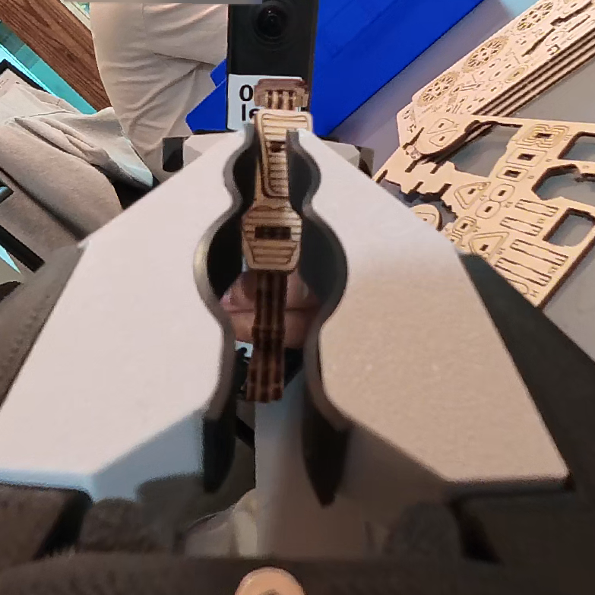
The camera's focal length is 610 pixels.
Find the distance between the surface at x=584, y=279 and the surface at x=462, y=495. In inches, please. ~6.8 in
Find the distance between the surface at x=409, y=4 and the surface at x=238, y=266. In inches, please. ~17.9 in
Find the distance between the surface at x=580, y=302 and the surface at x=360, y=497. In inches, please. ~6.2 in
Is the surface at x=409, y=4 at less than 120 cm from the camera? yes
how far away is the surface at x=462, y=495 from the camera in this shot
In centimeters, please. ~6.8 cm
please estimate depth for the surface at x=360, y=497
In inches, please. ~3.2 in
